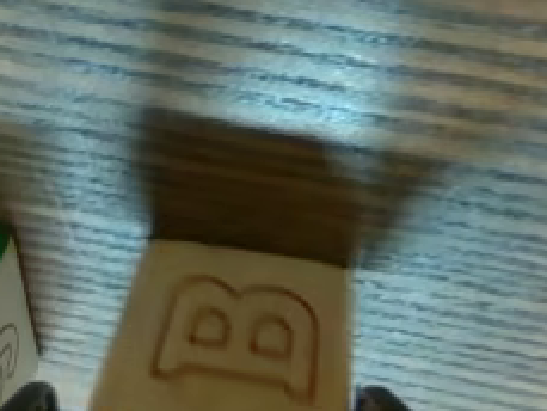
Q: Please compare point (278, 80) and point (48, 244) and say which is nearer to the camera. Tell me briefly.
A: That's point (278, 80).
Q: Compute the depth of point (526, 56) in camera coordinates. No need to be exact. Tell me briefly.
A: Estimated at 88 mm.
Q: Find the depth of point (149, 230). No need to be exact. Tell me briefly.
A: It's 111 mm away.
